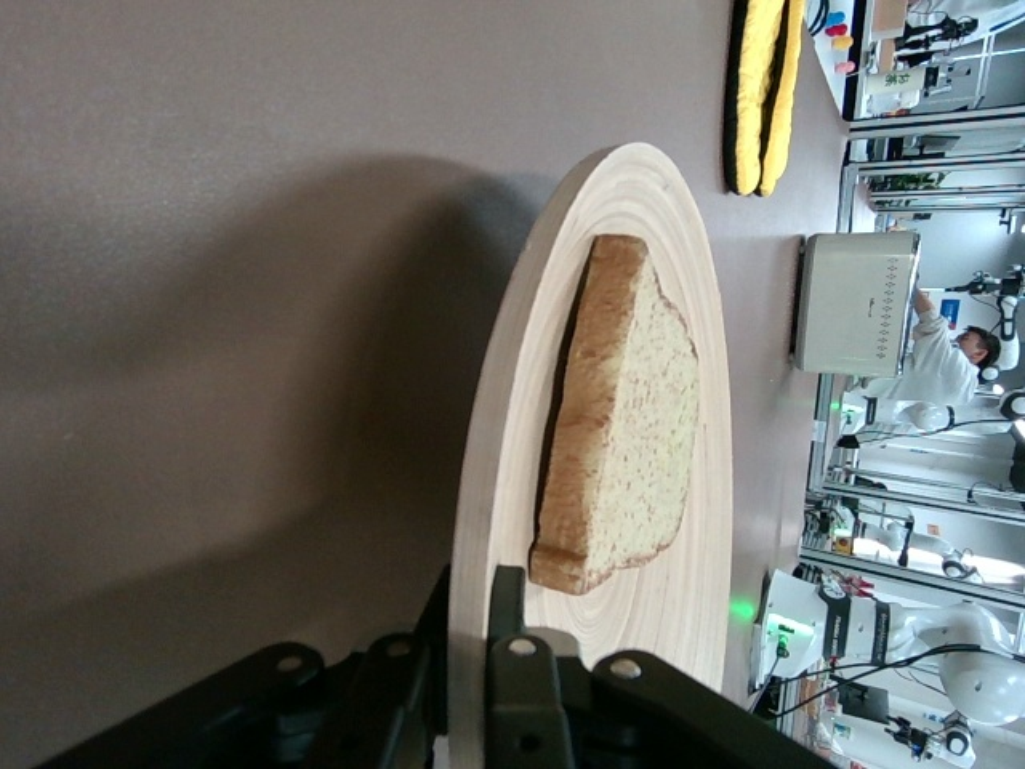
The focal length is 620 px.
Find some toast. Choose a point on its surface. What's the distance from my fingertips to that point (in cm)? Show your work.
Where the fingertips would meet: pixel (478, 626), depth ≈ 16.4 cm
Toast: pixel (631, 431), depth ≈ 21.8 cm
Forward = object depth − fingertip depth = 21.8 − 16.4 = 5.4 cm
Right of the fingertips ≈ 5.0 cm
Down from the fingertips ≈ -4.8 cm
Distance = √(forward² + right² + down²) = √(5.4² + 5.0² + (-4.8)²) = 8.8 cm
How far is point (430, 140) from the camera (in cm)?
21.2
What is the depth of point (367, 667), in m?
0.112
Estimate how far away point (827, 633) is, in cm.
110.7
